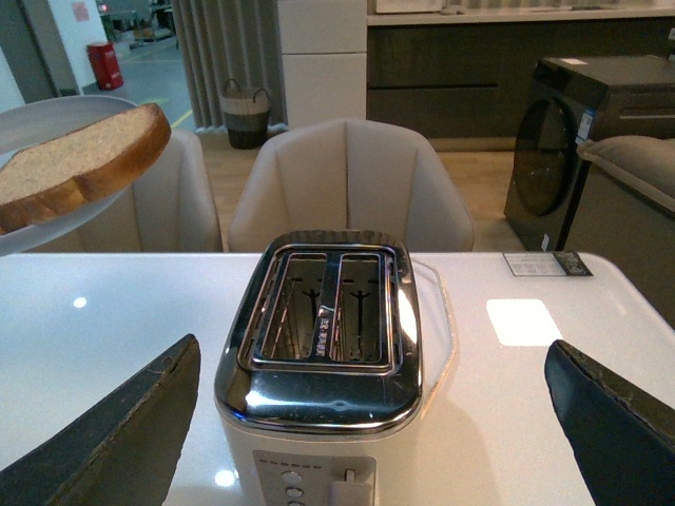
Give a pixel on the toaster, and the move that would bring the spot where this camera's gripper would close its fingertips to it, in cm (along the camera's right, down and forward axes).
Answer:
(328, 359), offset (-1.4, 5.2, 20.7)

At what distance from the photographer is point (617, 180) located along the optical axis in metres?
1.435

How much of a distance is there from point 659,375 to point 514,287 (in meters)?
0.222

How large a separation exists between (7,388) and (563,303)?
2.585 ft

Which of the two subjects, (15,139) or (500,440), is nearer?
(15,139)

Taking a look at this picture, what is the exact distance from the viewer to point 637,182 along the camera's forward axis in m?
1.294

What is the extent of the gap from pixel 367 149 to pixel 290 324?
569 mm

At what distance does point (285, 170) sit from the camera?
887mm

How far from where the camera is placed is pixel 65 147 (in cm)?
29.9

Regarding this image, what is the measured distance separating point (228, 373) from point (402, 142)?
2.341 feet

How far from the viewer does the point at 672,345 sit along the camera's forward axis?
579 millimetres

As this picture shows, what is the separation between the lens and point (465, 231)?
838 millimetres

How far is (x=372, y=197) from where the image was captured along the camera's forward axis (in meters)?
0.920

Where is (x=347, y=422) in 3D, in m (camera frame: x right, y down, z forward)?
(0.006, 0.105, 0.268)

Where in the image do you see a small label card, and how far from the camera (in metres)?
(547, 265), 0.731 metres

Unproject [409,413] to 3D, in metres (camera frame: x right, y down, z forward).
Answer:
(0.048, 0.103, 0.276)

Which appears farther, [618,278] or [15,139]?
[618,278]

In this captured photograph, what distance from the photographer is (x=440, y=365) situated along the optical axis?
54.6 centimetres

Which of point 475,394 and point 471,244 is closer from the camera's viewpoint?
point 475,394
